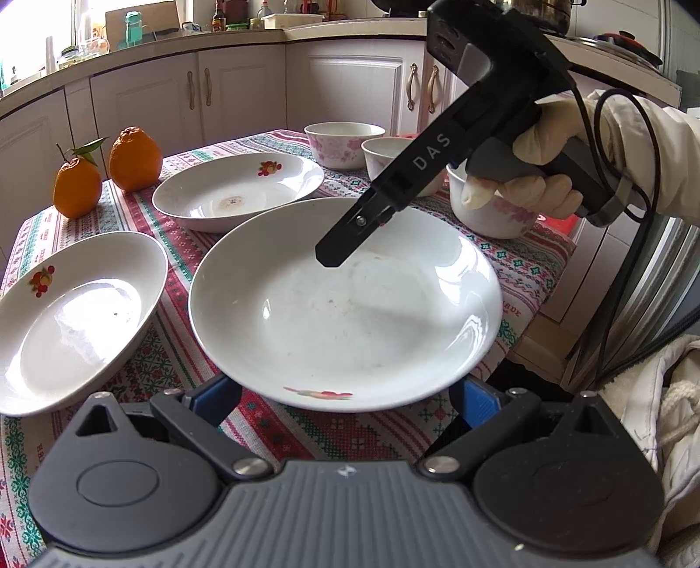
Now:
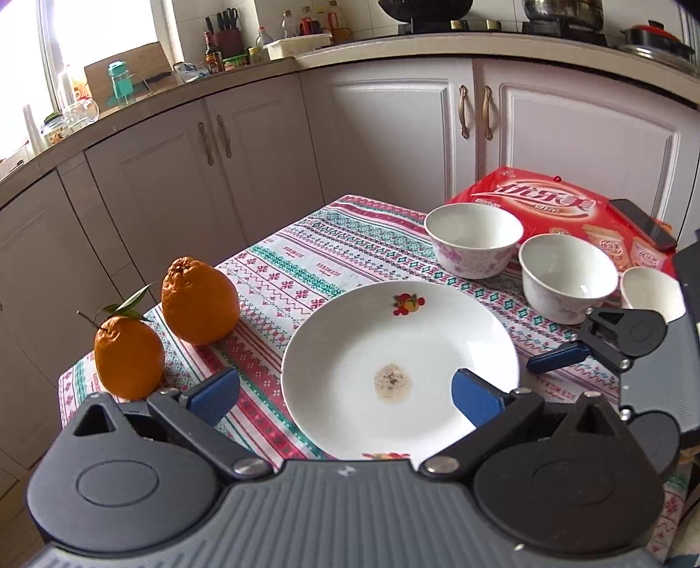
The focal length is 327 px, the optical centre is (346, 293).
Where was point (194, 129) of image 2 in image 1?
[183, 76]
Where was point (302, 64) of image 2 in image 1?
[288, 36]
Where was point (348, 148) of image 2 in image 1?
[315, 114]
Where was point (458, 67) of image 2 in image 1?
[412, 48]
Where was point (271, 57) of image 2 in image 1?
[266, 27]
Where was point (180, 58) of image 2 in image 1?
[190, 18]
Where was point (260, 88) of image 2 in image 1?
[247, 51]
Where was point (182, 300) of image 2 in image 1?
[123, 151]
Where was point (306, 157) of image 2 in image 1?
[278, 119]
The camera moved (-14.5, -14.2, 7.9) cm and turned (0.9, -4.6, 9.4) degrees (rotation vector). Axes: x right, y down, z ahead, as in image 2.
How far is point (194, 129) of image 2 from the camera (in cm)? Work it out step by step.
In image 1: (183, 76)
Lens distortion: too large to triangulate
Depth by eye ~ 78.1 cm
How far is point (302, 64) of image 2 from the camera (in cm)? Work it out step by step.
In image 1: (288, 36)
Lens distortion: too large to triangulate
Depth by eye ~ 86.3 cm
